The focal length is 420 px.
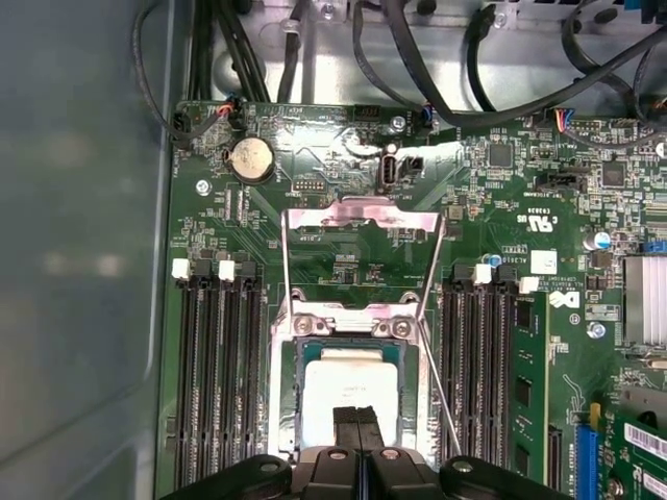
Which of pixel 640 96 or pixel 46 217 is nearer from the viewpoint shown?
pixel 46 217

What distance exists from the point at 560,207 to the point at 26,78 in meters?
0.22

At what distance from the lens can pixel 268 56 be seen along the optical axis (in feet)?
0.73

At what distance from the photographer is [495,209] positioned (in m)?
0.20

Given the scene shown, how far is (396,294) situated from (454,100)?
0.11 metres

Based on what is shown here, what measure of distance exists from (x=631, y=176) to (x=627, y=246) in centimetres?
3.6

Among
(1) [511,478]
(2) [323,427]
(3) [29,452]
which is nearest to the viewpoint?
(1) [511,478]

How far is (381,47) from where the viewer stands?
0.22 meters

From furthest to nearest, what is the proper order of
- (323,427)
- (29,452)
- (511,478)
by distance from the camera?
(323,427), (29,452), (511,478)

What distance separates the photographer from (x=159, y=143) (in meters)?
0.19

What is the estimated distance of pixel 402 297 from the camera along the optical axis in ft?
0.66

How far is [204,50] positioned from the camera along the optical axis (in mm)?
220

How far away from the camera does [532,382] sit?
0.581ft

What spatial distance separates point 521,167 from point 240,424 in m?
0.19

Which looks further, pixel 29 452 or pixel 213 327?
pixel 213 327

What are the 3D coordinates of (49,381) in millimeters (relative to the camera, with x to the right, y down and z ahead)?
(-82, 37, 120)

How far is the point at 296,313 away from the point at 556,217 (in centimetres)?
13.7

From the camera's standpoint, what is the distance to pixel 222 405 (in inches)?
7.63

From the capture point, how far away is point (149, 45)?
0.582 feet

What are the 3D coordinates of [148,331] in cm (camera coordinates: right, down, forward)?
(-8.4, 3.5, 18.8)

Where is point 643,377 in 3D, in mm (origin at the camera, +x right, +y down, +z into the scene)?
(154, 61, 201)

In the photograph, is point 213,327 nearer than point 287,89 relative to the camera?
Yes

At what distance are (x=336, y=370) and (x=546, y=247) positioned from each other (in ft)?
0.39
